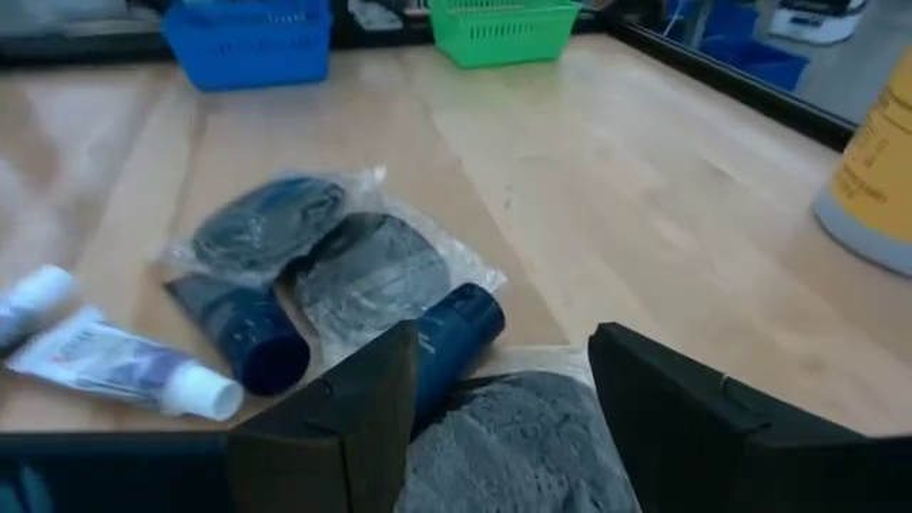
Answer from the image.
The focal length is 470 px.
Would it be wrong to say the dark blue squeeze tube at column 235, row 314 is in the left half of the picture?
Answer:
no
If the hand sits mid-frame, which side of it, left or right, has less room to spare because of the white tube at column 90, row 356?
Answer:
left
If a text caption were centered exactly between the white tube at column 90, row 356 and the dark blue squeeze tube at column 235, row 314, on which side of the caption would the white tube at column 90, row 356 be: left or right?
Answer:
left
